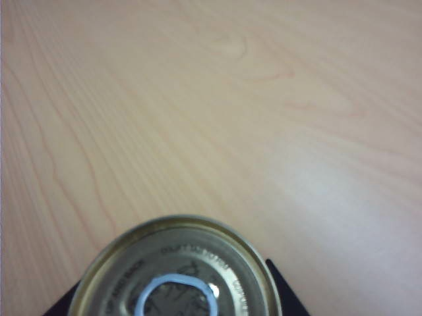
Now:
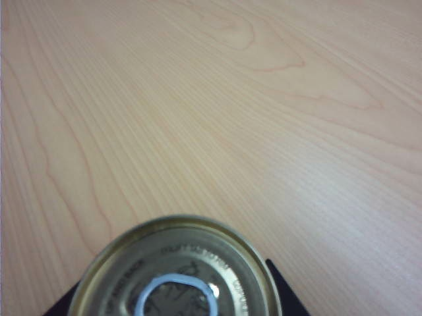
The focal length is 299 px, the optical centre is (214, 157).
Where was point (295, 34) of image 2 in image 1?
[285, 46]
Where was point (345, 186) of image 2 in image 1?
[330, 187]
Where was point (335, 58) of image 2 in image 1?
[322, 68]
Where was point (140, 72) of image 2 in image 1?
[140, 81]
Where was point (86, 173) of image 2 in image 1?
[91, 177]
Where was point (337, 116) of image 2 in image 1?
[323, 123]
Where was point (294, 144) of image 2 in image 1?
[283, 148]
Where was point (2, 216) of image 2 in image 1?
[12, 217]
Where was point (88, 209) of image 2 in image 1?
[93, 209]
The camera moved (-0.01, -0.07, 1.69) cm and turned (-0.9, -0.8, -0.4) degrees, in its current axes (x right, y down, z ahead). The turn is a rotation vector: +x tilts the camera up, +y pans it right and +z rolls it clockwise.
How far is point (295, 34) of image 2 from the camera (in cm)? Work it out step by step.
Match in image 1: (285, 46)
Lens distortion: small
With the camera's turn undone = (285, 46) rotated by (0.9, 0.8, 0.4) degrees = (291, 41)
Disparity in y = 41 - 34 = 7 px, too small to triangulate
Estimated depth: about 29.7 cm
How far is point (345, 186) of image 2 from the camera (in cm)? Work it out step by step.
Match in image 1: (330, 187)
Lens distortion: small
With the camera's turn undone = (330, 187) rotated by (0.9, 0.8, 0.4) degrees = (334, 183)
Disparity in x = 334 - 345 = -11 px
Pixels from centre = 334 - 214 = 120 px
Depth = (focal length * move right - pixels from centre * move ahead) / disparity = (299 * (-0.01) - 120 * 1.69) / (-11) = (-2.99 - 202.8) / (-11) = -205.79 / (-11) = 18.7 cm
